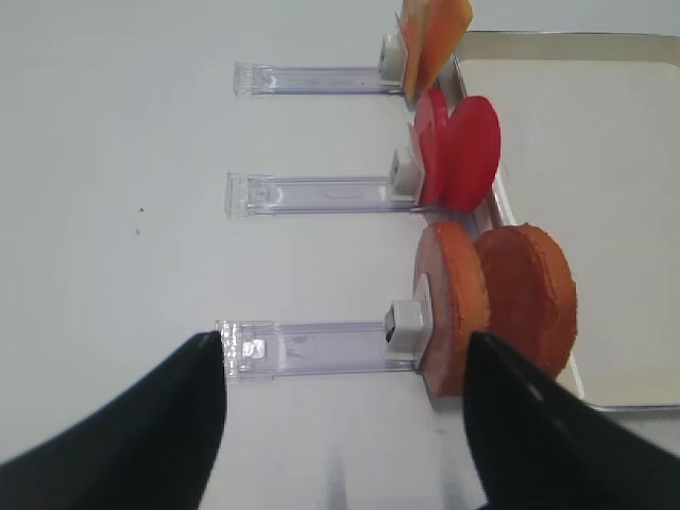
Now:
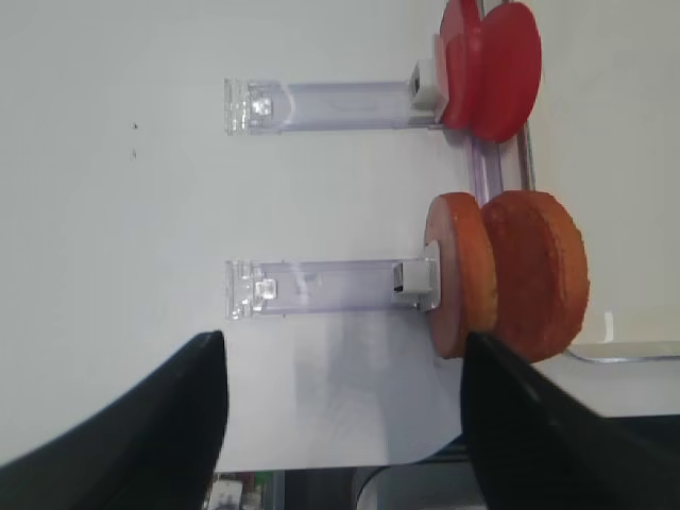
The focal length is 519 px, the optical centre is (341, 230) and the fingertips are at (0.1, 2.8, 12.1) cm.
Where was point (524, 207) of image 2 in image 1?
[502, 233]
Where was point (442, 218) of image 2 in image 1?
[429, 248]
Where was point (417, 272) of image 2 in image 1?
[408, 311]
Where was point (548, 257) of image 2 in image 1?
[531, 263]
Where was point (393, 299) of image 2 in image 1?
[385, 353]
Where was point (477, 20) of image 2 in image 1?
[444, 107]
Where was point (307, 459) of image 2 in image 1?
out of view
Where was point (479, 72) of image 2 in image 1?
[449, 149]
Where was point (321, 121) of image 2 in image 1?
[313, 206]
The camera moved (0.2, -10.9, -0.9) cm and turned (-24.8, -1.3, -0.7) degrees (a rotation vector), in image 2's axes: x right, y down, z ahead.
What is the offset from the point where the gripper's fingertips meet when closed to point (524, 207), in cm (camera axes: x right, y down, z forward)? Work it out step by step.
Same point in image 1: (502, 233)
Lens distortion: small
Corrected for the turn = (502, 233) rotated by (24.8, 1.3, 0.7) degrees = (533, -5)
Shift in y = -5 - 207 = -212 px
Pixels from centre = -5 - 230 = -235 px
Depth = (focal length · move down - pixels from centre · move ahead) / shift = (519 · (-10.9) - (-235) · (-0.9)) / (-212) = (-5657.1 - 211.5) / (-212) = -5868.6 / (-212) = 27.7 cm
Right of the camera = (x - centre x) · depth / focal length = (524 - 341) · 27.7 / 519 = 9.8 cm
Down from the camera = (y - centre y) · depth / focal length = (207 - 230) · 27.7 / 519 = -1.2 cm
From the fingertips = (right, down, depth) - fingertips = (9.8, -1.2, 27.7) - (0.1, 2.8, 12.1) = (9.7, -4.0, 15.6) cm
Is that point where the fingertips would close? no
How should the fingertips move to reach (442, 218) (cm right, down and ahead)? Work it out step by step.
Same point in image 1: (429, 248)
Lens distortion: small
Corrected for the turn = (429, 248) rotated by (24.8, 1.3, 0.7) degrees = (450, 13)
Shift in y = 13 - 218 = -205 px
Pixels from centre = 13 - 230 = -217 px
Depth = (focal length · move down - pixels from centre · move ahead) / shift = (519 · (-10.9) - (-217) · (-0.9)) / (-205) = (-5657.1 - 195.3) / (-205) = -5852.4 / (-205) = 28.5 cm
Right of the camera = (x - centre x) · depth / focal length = (442 - 341) · 28.5 / 519 = 5.5 cm
Down from the camera = (y - centre y) · depth / focal length = (218 - 230) · 28.5 / 519 = -0.7 cm
From the fingertips = (right, down, depth) - fingertips = (5.5, -0.7, 28.5) - (0.1, 2.8, 12.1) = (5.4, -3.5, 16.4) cm
Is that point where the fingertips would close? no
